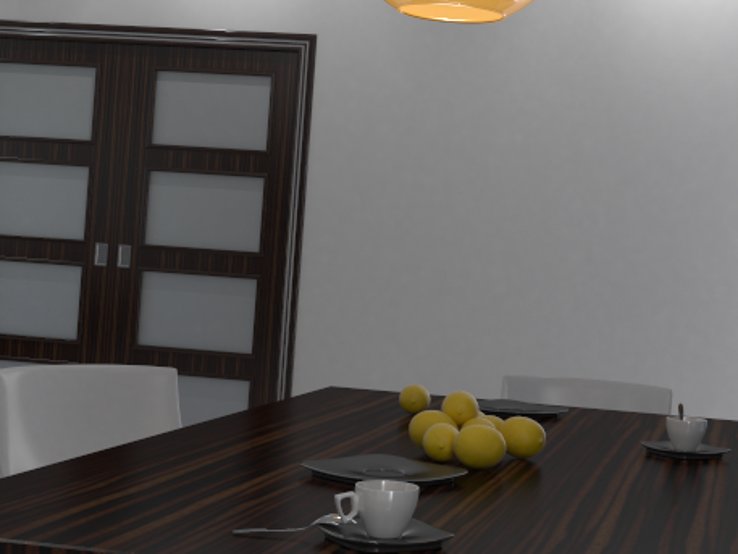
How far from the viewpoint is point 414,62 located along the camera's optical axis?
6208mm

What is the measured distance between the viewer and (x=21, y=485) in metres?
2.11

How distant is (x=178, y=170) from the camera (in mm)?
6507

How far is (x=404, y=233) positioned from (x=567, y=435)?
3252 mm

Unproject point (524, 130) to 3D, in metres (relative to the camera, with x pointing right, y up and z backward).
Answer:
(0.66, 0.63, -6.08)

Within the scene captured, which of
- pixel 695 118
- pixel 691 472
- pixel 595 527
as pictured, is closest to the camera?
pixel 595 527

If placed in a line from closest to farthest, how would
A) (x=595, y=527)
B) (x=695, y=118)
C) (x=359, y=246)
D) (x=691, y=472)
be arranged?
(x=595, y=527) < (x=691, y=472) < (x=695, y=118) < (x=359, y=246)

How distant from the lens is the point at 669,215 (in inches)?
233

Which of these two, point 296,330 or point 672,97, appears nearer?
point 672,97

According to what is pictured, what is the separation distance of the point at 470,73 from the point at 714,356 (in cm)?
159

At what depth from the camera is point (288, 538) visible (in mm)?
1829

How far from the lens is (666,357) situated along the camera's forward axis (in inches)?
234

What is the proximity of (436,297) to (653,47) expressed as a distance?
4.64 feet

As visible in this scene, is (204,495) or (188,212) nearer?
(204,495)

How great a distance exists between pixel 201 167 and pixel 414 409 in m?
3.47

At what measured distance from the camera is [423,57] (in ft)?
20.3

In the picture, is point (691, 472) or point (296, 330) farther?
point (296, 330)

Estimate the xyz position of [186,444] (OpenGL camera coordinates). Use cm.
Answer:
(-32, -30, -259)

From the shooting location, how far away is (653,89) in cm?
594

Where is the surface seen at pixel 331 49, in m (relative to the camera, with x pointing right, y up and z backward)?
(-0.16, 1.00, -6.31)

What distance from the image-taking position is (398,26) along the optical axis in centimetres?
623

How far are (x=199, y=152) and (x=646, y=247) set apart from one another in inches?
80.1

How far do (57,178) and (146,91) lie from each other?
58cm
